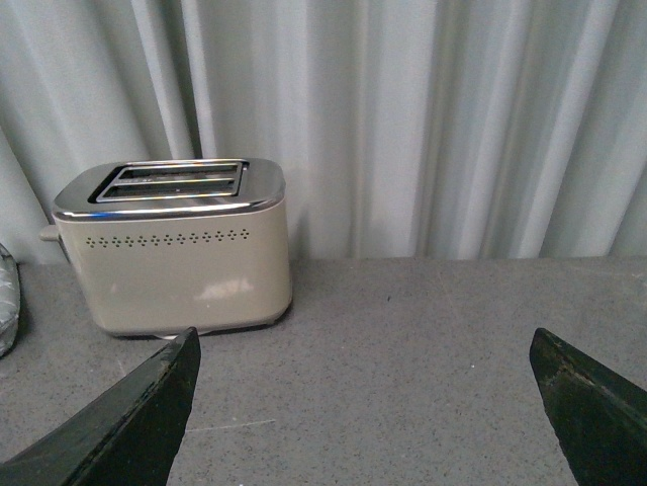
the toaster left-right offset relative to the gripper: left 0.169 m
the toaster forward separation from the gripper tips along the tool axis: 0.297 m
